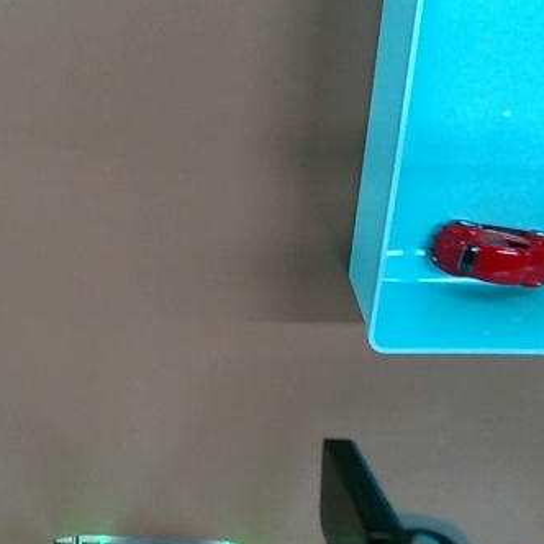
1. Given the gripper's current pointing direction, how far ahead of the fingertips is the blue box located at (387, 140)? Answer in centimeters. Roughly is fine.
29 cm
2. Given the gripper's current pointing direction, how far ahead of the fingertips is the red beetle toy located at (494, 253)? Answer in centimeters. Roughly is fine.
34 cm
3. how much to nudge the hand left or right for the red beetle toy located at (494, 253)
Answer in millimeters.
264 mm right
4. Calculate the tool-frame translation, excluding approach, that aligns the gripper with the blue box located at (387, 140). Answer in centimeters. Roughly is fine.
16 cm right, 8 cm up
